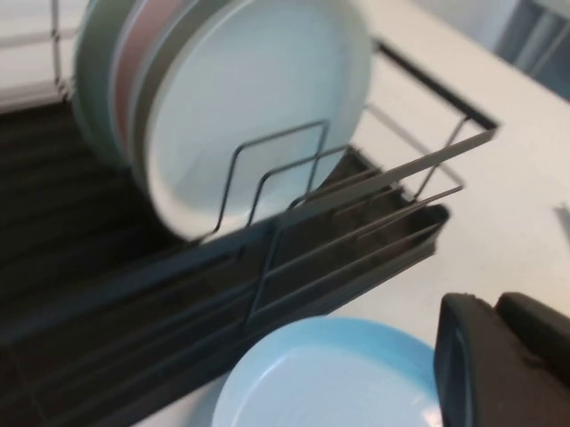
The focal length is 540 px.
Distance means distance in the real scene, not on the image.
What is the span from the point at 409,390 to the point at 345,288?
8.4 cm

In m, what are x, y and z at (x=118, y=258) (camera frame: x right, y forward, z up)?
(-0.121, 0.390, -0.029)

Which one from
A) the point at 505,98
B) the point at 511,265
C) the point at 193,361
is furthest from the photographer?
the point at 505,98

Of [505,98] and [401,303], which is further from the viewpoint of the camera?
[505,98]

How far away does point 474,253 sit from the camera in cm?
47.6

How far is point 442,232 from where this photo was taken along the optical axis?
0.495 metres

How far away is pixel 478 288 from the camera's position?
0.447 m

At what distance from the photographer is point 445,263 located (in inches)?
18.31

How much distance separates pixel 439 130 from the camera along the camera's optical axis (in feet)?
2.041

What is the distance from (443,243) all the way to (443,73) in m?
0.335

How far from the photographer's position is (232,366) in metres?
0.367

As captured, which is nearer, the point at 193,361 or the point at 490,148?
the point at 193,361

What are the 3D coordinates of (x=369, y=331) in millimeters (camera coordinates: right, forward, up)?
(58, 385, -80)

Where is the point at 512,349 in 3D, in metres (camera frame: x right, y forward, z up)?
(0.037, 0.089, -0.021)

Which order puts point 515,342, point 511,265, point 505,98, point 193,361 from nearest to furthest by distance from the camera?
1. point 515,342
2. point 193,361
3. point 511,265
4. point 505,98

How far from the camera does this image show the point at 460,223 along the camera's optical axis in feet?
1.660

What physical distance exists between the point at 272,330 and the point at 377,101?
38.4 centimetres

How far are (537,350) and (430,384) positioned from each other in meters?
0.296

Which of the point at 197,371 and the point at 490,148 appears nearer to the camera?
the point at 197,371

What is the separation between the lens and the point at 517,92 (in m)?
0.704

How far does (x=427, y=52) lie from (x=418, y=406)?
1.837 ft

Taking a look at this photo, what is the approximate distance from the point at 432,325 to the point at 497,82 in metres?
0.434

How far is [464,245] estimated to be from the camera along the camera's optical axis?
483mm
